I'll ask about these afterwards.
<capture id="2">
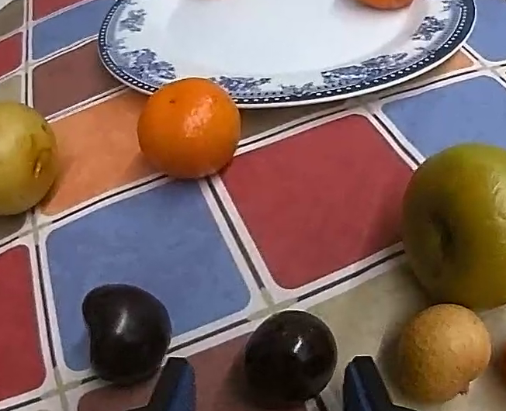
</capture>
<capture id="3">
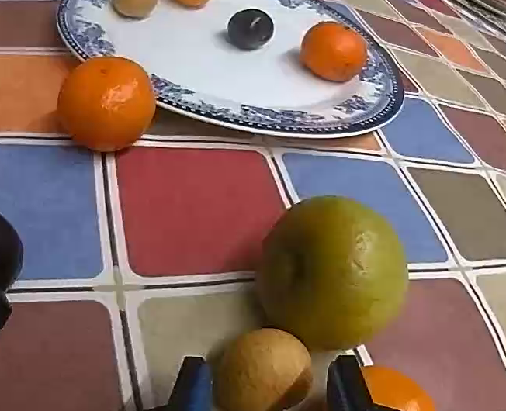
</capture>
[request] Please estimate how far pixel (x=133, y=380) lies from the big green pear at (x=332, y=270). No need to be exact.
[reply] About 7 centimetres.
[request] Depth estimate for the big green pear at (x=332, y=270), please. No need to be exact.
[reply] Around 13 centimetres.
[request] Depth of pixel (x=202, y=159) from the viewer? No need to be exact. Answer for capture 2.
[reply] Estimated at 17 centimetres.
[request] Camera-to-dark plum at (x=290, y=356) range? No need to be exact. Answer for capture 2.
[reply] The dark plum at (x=290, y=356) sits about 12 centimetres away.
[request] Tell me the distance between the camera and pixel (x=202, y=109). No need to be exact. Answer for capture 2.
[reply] Roughly 17 centimetres from the viewpoint.
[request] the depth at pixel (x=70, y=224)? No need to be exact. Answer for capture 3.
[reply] Somewhere near 16 centimetres.
